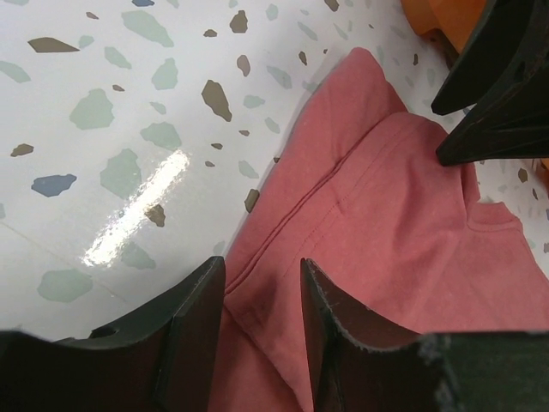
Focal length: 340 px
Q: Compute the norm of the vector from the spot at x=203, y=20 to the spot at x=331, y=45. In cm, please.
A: 9.7 centimeters
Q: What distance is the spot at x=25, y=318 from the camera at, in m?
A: 0.126 meters
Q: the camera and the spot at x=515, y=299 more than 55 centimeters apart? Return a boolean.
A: False
